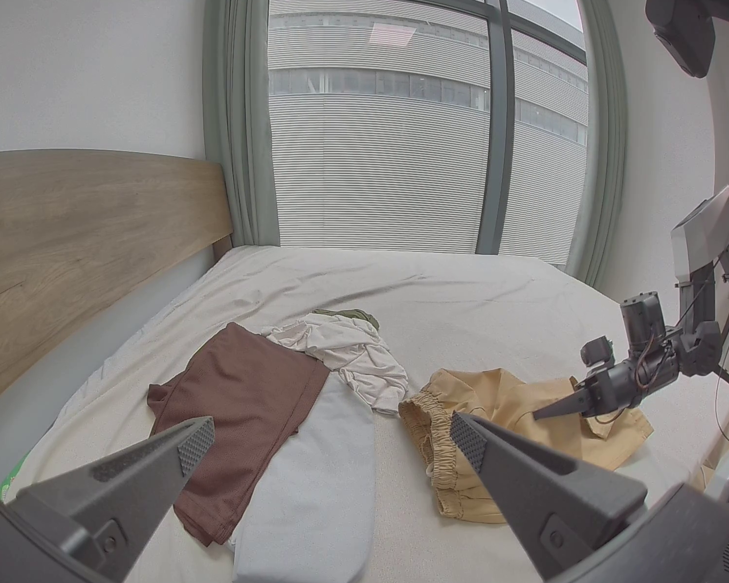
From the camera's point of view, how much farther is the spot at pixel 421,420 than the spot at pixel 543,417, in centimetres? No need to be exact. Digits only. 8
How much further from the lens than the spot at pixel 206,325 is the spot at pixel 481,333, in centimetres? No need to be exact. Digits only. 10
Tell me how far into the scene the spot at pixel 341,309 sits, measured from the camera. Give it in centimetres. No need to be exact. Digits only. 74
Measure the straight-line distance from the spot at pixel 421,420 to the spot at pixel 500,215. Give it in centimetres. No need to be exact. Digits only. 153
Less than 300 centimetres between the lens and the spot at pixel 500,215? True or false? True
